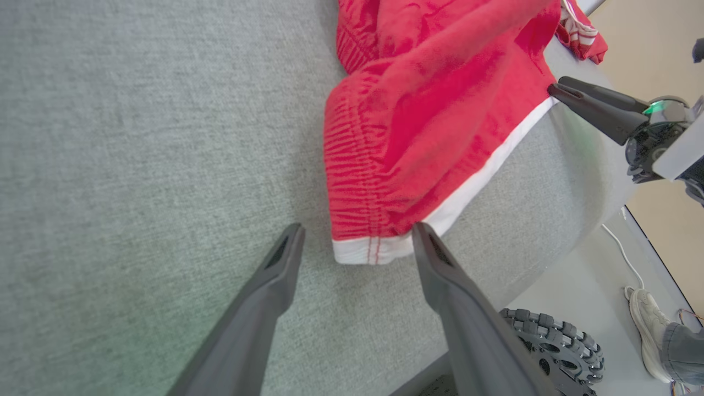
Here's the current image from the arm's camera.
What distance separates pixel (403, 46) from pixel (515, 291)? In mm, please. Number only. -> 183
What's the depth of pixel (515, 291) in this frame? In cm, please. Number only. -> 19
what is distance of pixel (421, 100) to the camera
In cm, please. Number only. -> 11
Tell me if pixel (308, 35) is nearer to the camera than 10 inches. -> yes
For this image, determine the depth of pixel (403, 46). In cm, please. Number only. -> 11
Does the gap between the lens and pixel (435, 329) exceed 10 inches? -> no
